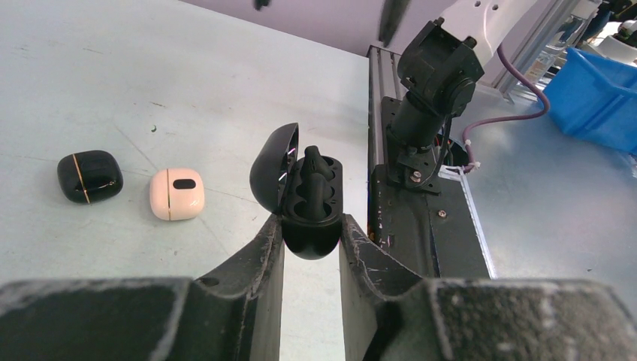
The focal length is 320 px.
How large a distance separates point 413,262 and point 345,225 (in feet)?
0.722

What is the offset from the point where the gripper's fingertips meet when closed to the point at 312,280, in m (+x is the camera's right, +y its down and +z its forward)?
(-0.004, 0.069, 0.131)

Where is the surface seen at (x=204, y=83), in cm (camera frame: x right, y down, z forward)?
(-16.0, -13.5, 44.3)

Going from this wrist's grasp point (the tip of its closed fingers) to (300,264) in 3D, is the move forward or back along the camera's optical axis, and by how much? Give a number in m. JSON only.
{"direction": "forward", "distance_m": 0.140}

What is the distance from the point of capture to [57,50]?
0.411 m

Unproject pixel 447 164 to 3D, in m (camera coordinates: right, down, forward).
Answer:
(0.180, -0.024, 0.459)

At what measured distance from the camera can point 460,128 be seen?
1.762 feet

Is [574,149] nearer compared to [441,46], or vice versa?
[441,46]

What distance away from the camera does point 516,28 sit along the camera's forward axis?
2.058 ft

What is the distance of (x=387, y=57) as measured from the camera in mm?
666

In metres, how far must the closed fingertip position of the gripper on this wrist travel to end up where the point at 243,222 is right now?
0.171

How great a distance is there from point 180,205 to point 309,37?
1.727 feet

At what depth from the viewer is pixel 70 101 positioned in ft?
1.166

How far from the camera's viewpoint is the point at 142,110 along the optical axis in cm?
37.4

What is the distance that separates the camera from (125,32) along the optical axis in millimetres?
480

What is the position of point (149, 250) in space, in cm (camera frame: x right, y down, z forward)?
(-14.0, 5.7, 26.2)

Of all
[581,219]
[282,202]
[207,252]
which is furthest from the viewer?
[581,219]

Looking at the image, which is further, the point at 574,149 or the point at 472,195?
the point at 574,149

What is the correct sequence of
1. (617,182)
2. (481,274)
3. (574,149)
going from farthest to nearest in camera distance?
(574,149) > (617,182) > (481,274)

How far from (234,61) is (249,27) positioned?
14.1 centimetres

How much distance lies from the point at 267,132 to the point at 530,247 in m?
0.344

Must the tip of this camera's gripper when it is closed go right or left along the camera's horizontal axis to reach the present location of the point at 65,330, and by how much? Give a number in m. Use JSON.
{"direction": "left", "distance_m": 0.022}

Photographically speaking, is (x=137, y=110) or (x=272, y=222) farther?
(x=137, y=110)

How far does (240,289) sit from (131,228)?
0.822 ft

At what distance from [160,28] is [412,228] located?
495 millimetres

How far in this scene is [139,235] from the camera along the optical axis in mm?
269

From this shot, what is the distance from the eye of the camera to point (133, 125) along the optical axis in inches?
13.93
